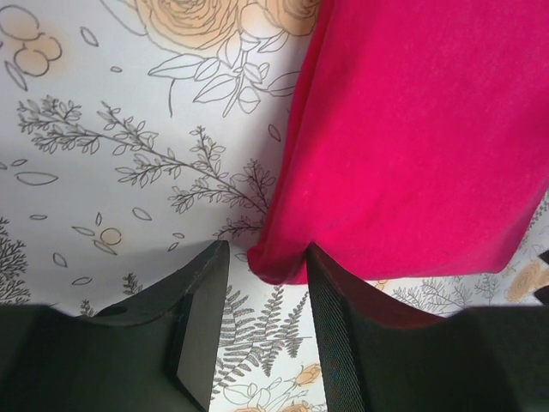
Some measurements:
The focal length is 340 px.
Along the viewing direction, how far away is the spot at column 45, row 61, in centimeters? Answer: 9.9 cm
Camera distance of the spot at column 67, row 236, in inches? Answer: 4.8 in
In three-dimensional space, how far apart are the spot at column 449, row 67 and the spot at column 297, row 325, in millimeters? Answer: 154 mm
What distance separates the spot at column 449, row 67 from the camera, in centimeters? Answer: 15.1 cm
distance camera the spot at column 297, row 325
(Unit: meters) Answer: 0.196 m
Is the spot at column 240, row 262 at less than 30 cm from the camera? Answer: Yes
